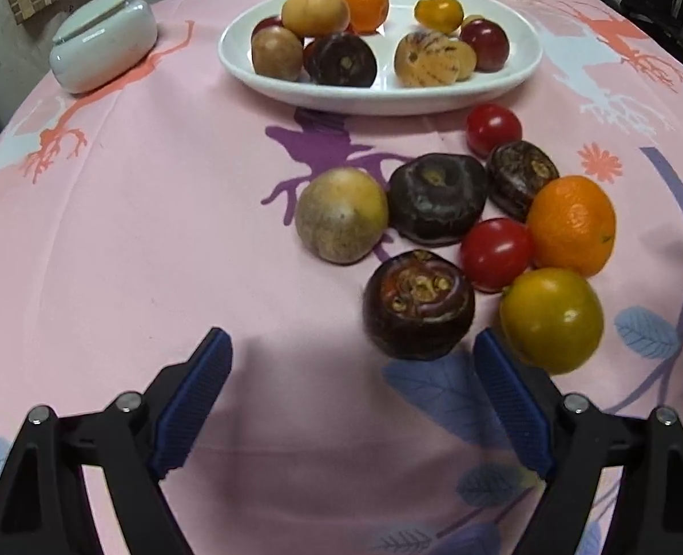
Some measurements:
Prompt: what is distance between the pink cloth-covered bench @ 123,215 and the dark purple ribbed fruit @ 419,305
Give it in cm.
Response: I get 17.1 cm.

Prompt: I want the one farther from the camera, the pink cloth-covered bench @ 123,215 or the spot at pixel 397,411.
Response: The pink cloth-covered bench @ 123,215 is more distant.

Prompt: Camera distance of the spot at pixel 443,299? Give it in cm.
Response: It's 12.1 cm away.

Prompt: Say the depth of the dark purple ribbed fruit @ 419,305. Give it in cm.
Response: It's 12.1 cm away.

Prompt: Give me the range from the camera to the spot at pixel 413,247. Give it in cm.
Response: I'd say 15.3 cm.

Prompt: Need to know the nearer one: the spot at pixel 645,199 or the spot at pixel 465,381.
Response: It looks like the spot at pixel 465,381 is nearer.

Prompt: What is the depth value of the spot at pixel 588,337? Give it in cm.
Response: Close to 10.1 cm.

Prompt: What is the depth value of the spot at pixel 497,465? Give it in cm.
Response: It's about 10.9 cm away.

